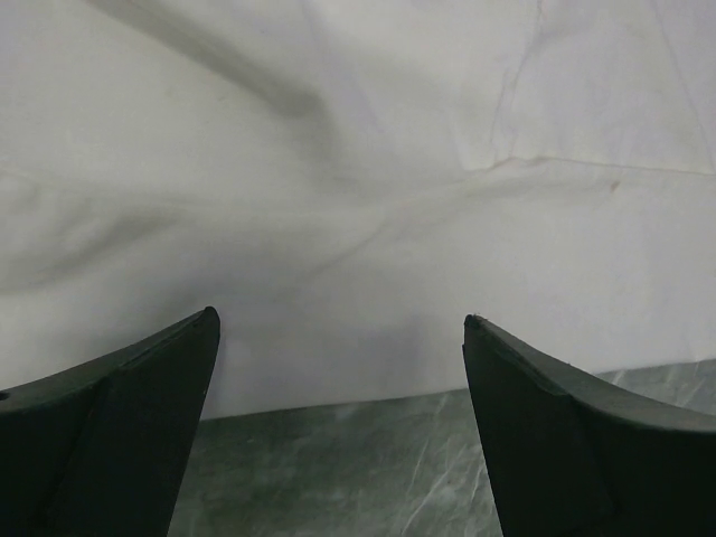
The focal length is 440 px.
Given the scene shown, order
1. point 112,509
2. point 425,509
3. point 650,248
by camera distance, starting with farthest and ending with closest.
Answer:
point 650,248
point 425,509
point 112,509

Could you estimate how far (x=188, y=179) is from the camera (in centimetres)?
15.1

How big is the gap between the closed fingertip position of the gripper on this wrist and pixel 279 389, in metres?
0.047

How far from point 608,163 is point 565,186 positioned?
0.035 metres

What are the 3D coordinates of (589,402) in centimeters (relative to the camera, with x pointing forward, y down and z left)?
(7.6, 2.3, -4.1)

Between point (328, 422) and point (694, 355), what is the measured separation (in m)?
0.275

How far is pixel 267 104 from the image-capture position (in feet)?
0.523

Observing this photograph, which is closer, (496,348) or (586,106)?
(496,348)

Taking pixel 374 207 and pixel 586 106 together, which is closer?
pixel 374 207

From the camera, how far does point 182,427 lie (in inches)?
4.73

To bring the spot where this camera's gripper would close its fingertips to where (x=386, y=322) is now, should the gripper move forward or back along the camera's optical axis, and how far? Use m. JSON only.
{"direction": "forward", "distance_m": 0.043}

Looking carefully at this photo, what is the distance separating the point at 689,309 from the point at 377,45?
27.2cm

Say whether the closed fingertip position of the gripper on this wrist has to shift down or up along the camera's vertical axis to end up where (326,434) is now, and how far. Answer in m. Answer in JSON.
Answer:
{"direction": "down", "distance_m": 0.052}

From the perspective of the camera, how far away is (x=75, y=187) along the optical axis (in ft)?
0.451

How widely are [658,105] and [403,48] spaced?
175mm

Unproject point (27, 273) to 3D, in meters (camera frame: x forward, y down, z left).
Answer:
(0.135, 0.001, 0.102)

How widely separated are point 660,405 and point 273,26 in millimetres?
161

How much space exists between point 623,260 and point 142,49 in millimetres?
261

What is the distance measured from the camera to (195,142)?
5.93 inches

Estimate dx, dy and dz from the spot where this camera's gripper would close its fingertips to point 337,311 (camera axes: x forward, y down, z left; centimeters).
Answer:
(3.2, -0.1, 0.2)

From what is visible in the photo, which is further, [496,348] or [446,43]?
[446,43]

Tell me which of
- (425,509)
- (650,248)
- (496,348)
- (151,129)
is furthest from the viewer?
(650,248)

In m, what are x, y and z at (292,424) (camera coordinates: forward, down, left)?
(0.180, 0.063, 0.026)

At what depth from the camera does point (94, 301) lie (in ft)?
0.471

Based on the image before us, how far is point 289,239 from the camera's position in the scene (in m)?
0.169

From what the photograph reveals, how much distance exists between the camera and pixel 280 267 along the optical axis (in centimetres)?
16.9

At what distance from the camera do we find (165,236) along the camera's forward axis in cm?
15.0
